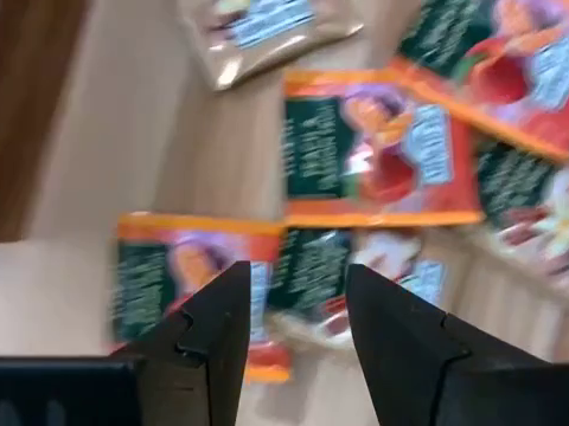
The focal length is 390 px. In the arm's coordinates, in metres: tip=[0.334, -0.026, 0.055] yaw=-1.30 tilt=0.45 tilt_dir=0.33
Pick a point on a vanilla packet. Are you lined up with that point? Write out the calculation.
Vanilla packet: at (249, 34)
Where the gripper would land: (300, 274)
Offset right in the picture ≈ -0.020 m
Offset up in the picture ≈ 0.100 m
Picture right, in the arm's axes = (cos(yaw), sin(yaw)) = (cos(-1.30), sin(-1.30)) = (0.267, -0.964)
Picture up, in the arm's axes = (-sin(yaw), cos(yaw)) = (0.964, 0.267)
Move = offset right * picture right + offset up * picture up = -0.020 * (0.267, -0.964) + 0.100 * (0.964, 0.267) = (0.091, 0.046) m
Goal = tip + move = (0.334, -0.026) + (0.091, 0.046) = (0.425, 0.020) m
Distance to move = sqrt(0.091^2 + 0.046^2) = 0.102 m
Lined up (within 0.02 m)? 0.102 >= 0.02, so no
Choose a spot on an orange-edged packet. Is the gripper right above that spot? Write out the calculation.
Orange-edged packet: at (378, 149)
Where the gripper would land: (300, 274)
Offset right in the picture ≈ 0.033 m
Offset up in the picture ≈ 0.051 m
Picture right, in the arm's axes = (cos(yaw), sin(yaw)) = (cos(-1.30), sin(-1.30)) = (0.267, -0.964)
Picture up, in the arm's axes = (-sin(yaw), cos(yaw)) = (0.964, 0.267)
Move = offset right * picture right + offset up * picture up = 0.033 * (0.267, -0.964) + 0.051 * (0.964, 0.267) = (0.058, -0.018) m
Goal = tip + move = (0.334, -0.026) + (0.058, -0.018) = (0.392, -0.044) m
Distance to move = sqrt(0.058^2 + (-0.018)^2) = 0.061 m
Lined up (within 0.02 m)? 0.061 >= 0.02, so no
